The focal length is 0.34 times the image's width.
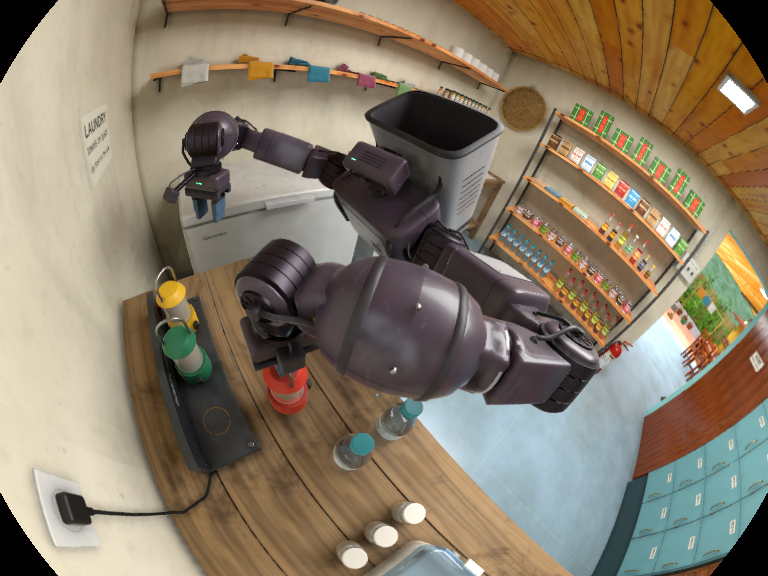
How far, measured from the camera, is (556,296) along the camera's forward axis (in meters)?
2.21

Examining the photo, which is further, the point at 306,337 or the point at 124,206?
the point at 124,206

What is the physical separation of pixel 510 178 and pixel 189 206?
2928mm

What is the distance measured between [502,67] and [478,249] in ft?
7.27

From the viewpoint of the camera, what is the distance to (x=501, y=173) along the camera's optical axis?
8.484 feet

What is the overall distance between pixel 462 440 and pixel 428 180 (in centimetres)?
143.4

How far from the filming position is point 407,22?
3.844 feet

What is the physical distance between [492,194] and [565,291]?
4.329ft

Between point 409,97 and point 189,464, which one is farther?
point 409,97

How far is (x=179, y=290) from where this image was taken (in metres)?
0.44

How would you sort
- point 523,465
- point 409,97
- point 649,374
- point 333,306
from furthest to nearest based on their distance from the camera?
point 649,374 → point 523,465 → point 409,97 → point 333,306

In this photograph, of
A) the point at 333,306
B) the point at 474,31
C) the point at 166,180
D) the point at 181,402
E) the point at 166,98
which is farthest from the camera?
the point at 474,31

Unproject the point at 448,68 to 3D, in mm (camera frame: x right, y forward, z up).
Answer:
(564, 1680, 1921)

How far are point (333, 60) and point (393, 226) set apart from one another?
1.46m

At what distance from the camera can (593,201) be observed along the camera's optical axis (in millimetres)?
1901

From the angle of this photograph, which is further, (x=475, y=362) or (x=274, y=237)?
(x=274, y=237)

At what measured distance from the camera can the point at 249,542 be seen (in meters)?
0.27

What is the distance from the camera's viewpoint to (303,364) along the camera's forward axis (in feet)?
1.00

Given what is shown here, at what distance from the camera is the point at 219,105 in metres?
1.00

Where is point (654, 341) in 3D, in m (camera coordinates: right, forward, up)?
(5.255, 3.059, -1.039)

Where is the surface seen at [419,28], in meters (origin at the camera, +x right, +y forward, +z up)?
(0.263, 1.249, 1.924)

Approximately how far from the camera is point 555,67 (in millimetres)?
1577

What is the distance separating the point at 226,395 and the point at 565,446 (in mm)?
2188
